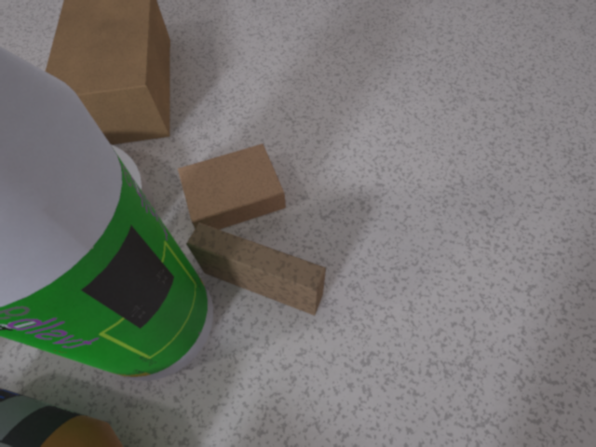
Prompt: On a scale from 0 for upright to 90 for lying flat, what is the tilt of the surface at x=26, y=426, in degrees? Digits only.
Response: 49

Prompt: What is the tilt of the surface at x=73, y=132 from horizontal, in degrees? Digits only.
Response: 64

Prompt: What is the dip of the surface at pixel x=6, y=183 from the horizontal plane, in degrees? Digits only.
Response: 63

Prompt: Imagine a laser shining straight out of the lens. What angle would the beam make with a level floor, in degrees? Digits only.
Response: 60

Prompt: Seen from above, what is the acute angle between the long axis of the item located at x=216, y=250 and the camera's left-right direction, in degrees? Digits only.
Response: 22

